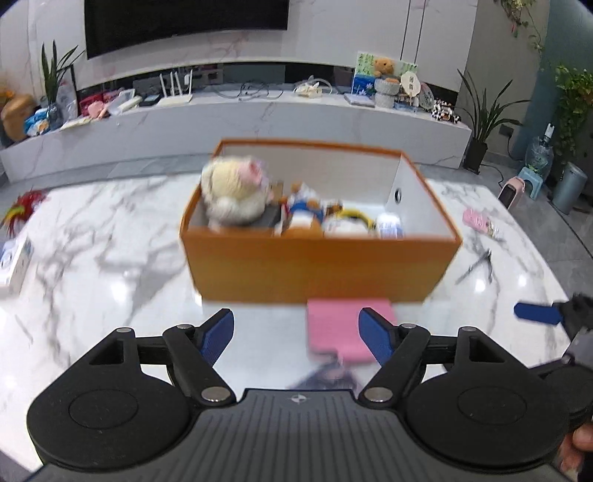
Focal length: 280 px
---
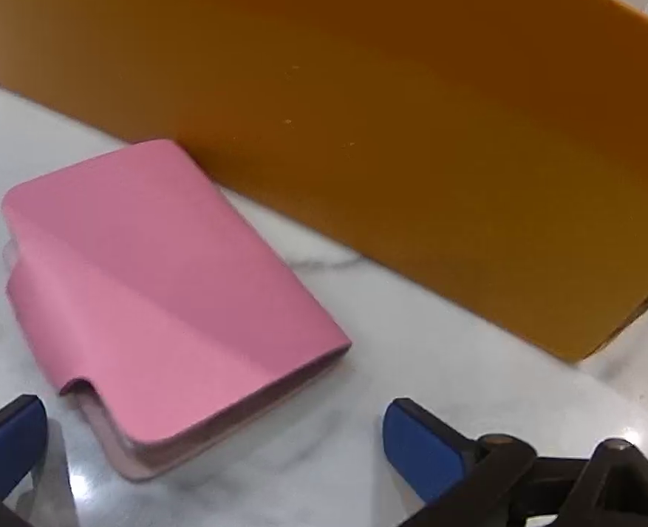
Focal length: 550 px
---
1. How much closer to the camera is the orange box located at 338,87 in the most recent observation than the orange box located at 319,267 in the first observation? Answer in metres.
0.136 metres
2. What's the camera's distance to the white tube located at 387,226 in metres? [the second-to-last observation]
Approx. 0.406 metres
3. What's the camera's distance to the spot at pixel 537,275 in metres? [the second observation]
Approx. 0.155 metres
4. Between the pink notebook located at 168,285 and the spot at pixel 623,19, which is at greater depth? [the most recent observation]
The pink notebook located at 168,285
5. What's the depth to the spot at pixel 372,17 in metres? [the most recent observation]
Approx. 0.122 metres
